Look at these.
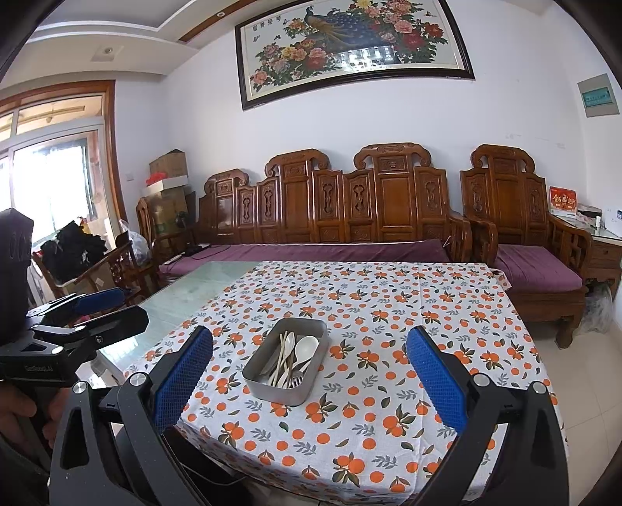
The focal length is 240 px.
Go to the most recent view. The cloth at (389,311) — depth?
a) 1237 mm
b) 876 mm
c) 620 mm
c) 620 mm
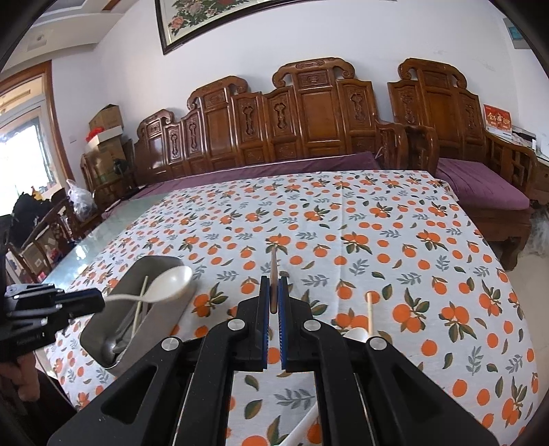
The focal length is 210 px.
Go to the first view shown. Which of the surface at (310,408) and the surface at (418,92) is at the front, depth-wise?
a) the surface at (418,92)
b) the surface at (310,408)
b) the surface at (310,408)
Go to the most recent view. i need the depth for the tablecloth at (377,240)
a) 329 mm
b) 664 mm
a) 329 mm
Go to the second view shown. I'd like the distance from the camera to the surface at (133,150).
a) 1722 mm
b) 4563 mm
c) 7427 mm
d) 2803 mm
a) 1722 mm
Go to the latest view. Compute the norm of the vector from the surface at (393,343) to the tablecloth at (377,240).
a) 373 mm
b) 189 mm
b) 189 mm
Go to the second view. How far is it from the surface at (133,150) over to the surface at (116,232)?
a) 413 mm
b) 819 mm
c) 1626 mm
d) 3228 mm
c) 1626 mm
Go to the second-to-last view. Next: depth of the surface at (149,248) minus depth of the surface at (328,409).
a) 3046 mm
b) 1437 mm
b) 1437 mm
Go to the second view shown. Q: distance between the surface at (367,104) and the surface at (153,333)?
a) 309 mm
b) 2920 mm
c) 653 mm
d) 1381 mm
d) 1381 mm
